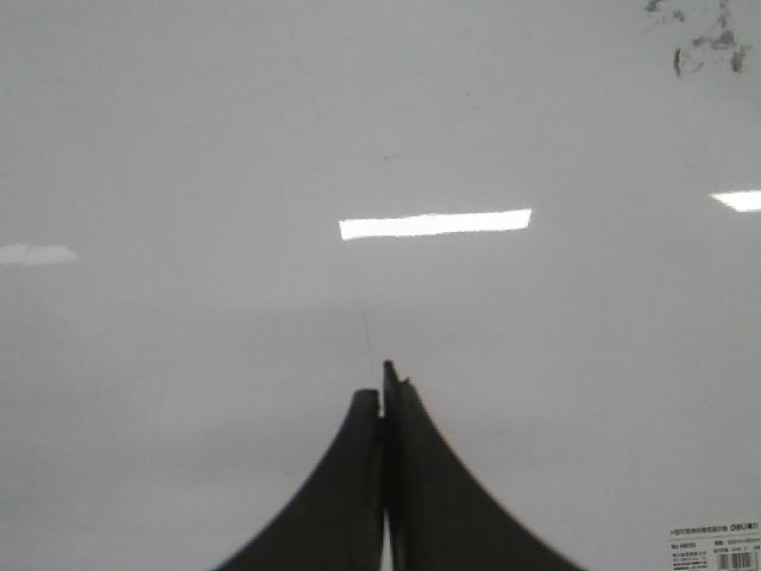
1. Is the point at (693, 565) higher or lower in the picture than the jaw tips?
lower
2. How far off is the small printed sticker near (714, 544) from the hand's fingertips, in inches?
9.5 in
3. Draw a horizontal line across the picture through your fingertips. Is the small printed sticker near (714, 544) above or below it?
below
